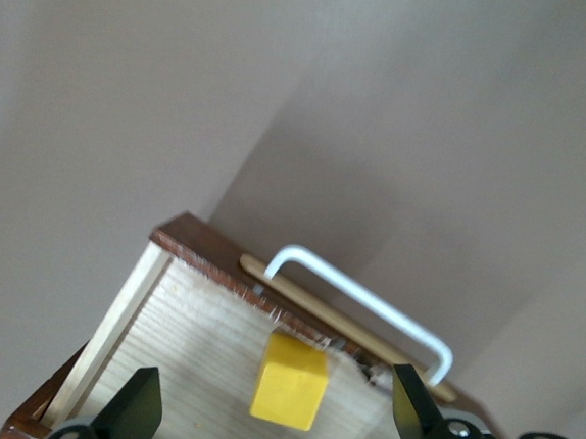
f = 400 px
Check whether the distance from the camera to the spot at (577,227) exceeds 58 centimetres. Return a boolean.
False

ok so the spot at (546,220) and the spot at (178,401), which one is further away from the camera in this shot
The spot at (546,220)

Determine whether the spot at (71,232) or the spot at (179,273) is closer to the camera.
The spot at (179,273)

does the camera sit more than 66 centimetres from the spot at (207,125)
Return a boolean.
False

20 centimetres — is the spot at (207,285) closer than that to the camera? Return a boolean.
False

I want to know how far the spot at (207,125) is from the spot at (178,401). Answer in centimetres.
26.9 centimetres

